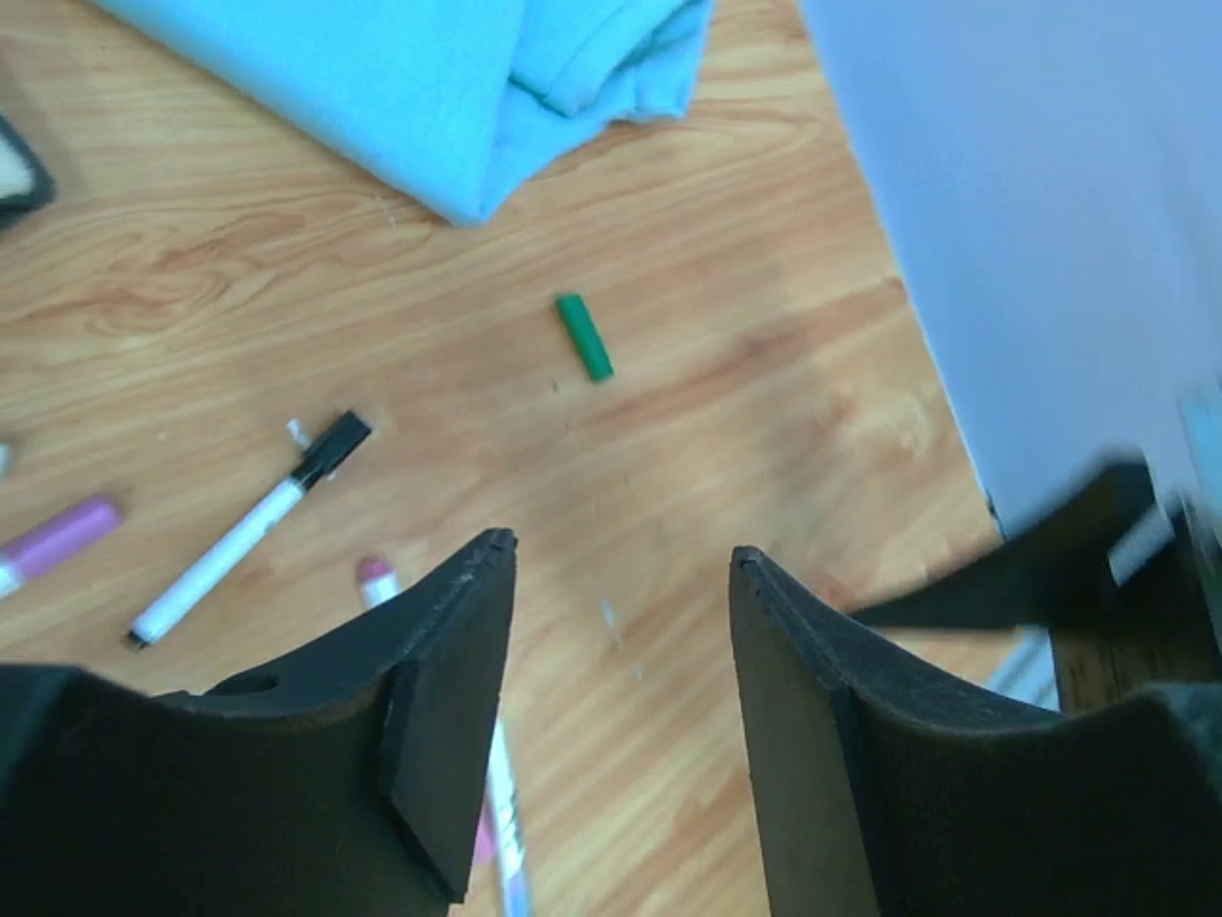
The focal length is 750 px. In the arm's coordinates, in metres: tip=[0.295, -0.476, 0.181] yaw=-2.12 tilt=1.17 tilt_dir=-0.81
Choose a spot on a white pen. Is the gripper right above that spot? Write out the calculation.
White pen: at (346, 434)
Where the gripper would land: (395, 590)
Error right in the picture ≈ -0.027 m
Error up in the picture ≈ 0.054 m
Picture right, in the arm's axes = (cos(yaw), sin(yaw)) = (cos(-2.12), sin(-2.12)) = (-0.522, -0.853)
Picture up, in the arm's axes = (-sin(yaw), cos(yaw)) = (0.853, -0.522)
Move = error right · picture right + error up · picture up = -0.027 · (-0.522, -0.853) + 0.054 · (0.853, -0.522) = (0.060, -0.005) m
Target = tip + move = (0.295, -0.476) + (0.060, -0.005) = (0.355, -0.481) m
Length of the move = √(0.060² + (-0.005)²) = 0.060 m
Lined up (within 0.02 m)? 0.060 ≥ 0.02, so no
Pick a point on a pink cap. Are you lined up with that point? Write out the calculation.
Pink cap: at (79, 526)
Where the gripper would land: (395, 590)
Error right in the picture ≈ -0.103 m
Error up in the picture ≈ 0.013 m
Picture right, in the arm's axes = (cos(yaw), sin(yaw)) = (cos(-2.12), sin(-2.12)) = (-0.522, -0.853)
Picture up, in the arm's axes = (-sin(yaw), cos(yaw)) = (0.853, -0.522)
Move = error right · picture right + error up · picture up = -0.103 · (-0.522, -0.853) + 0.013 · (0.853, -0.522) = (0.065, 0.081) m
Target = tip + move = (0.295, -0.476) + (0.065, 0.081) = (0.360, -0.395) m
Length of the move = √(0.065² + 0.081²) = 0.104 m
Lined up (within 0.02 m)? 0.104 ≥ 0.02, so no
